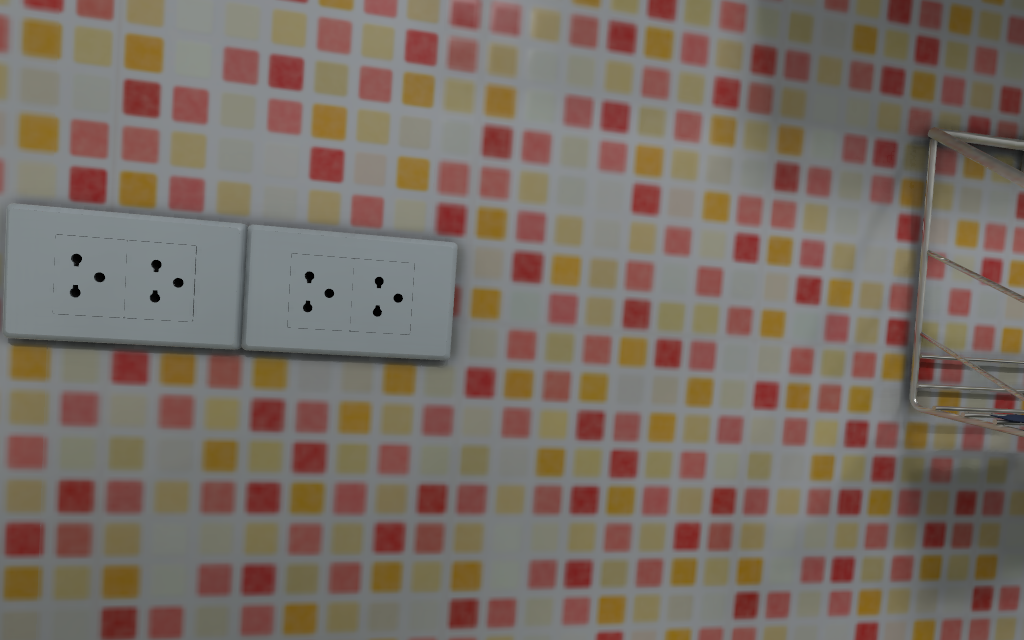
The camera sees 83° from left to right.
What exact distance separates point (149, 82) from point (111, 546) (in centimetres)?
26.3

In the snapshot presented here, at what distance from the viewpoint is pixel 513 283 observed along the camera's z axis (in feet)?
1.192

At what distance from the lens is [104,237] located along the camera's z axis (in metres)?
0.313

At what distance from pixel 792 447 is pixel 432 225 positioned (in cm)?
29.2

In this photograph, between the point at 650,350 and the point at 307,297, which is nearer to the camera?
the point at 307,297

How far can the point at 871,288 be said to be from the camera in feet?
1.344

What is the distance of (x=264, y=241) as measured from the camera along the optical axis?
32.7 cm

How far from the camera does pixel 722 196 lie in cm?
38.5

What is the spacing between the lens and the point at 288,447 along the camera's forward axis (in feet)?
1.131

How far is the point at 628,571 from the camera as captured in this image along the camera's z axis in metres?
0.389

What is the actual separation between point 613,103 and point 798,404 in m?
0.243

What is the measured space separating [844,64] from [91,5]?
0.464m

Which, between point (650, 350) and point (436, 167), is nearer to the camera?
point (436, 167)

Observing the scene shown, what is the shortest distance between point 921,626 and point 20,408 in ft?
2.029

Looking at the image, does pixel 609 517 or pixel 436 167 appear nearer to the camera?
pixel 436 167

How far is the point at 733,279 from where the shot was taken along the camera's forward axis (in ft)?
1.280

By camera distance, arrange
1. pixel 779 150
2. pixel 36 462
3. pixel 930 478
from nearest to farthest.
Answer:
pixel 36 462 < pixel 779 150 < pixel 930 478

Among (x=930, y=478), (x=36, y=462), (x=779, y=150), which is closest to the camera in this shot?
(x=36, y=462)

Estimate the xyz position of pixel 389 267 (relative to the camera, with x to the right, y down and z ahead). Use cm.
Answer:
(-7.2, -3.1, 34.0)

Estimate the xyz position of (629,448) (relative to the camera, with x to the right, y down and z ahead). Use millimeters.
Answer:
(78, 86, 384)

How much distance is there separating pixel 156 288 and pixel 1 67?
14.0 centimetres

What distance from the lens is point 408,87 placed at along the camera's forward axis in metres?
0.345

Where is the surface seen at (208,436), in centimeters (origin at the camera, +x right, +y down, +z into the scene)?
(-17.7, 6.8, 33.6)
